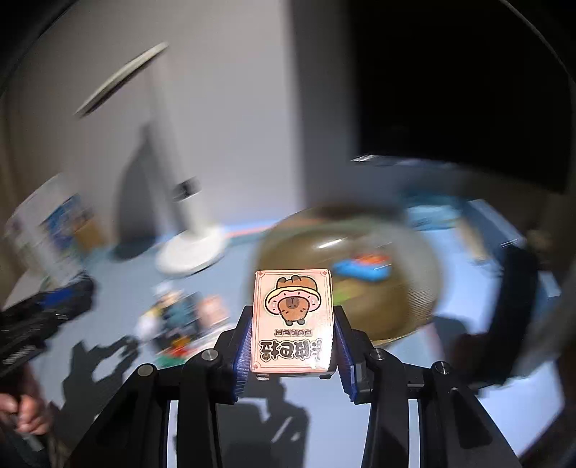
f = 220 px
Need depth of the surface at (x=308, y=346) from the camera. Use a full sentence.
Relative to the camera, the surface at (x=308, y=346) sits at a depth of 9.4 centimeters.
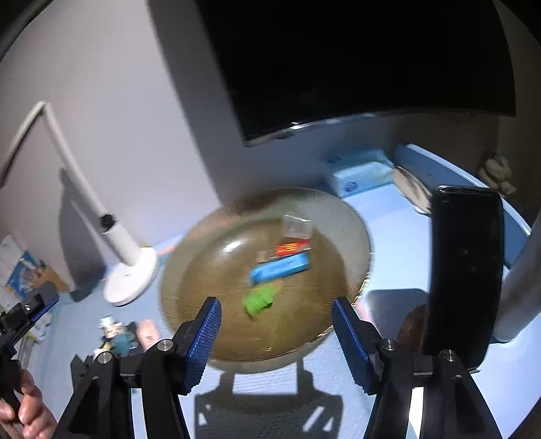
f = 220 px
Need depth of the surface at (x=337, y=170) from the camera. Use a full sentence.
Relative to the camera, the surface at (x=337, y=170) sits at a depth of 42.5 centimeters.
